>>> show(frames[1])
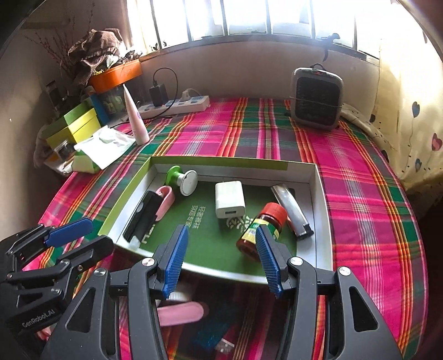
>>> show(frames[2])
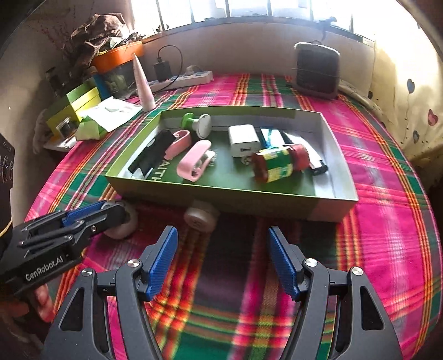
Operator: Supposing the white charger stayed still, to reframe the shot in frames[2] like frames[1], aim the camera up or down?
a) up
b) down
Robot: a
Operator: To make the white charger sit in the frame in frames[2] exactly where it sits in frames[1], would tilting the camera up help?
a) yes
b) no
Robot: a
